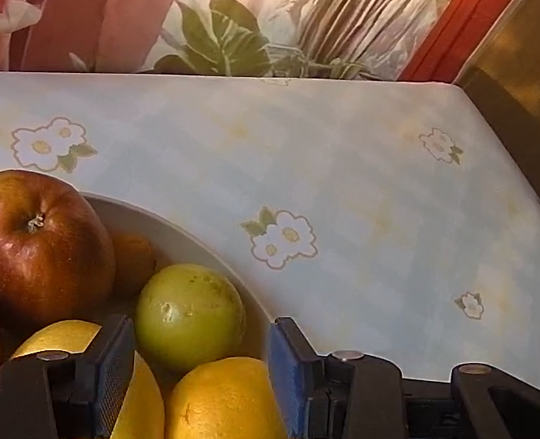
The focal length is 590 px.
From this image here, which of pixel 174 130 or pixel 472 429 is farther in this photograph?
pixel 174 130

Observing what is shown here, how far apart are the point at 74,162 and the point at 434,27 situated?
1.313 ft

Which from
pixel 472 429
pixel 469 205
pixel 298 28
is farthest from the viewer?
pixel 298 28

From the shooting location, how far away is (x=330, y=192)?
33.9cm

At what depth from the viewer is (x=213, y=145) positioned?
1.051 ft

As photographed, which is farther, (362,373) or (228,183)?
(228,183)

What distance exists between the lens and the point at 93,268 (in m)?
0.19

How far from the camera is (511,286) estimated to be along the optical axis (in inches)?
14.53

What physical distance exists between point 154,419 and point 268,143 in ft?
0.66

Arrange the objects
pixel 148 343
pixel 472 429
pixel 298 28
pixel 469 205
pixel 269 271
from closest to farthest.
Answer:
1. pixel 472 429
2. pixel 148 343
3. pixel 269 271
4. pixel 469 205
5. pixel 298 28

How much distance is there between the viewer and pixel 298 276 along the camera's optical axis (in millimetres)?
293

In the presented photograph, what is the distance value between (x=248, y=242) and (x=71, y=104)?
0.12 meters

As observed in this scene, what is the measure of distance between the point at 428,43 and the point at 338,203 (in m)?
0.30

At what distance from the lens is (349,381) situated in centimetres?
10.1

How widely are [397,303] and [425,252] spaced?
1.97 inches

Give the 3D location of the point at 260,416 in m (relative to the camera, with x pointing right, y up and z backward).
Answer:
(-0.002, -0.065, -0.187)

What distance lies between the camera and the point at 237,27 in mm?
461

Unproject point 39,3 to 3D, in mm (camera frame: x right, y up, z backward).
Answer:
(-154, 147, -357)

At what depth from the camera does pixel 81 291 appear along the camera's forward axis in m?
0.19

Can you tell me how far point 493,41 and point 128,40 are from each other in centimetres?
39.4

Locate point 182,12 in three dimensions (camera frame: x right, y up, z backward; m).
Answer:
(-0.065, 0.158, -0.427)

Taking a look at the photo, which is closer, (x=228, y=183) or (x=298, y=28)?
(x=228, y=183)

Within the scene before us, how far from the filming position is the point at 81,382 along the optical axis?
0.10m
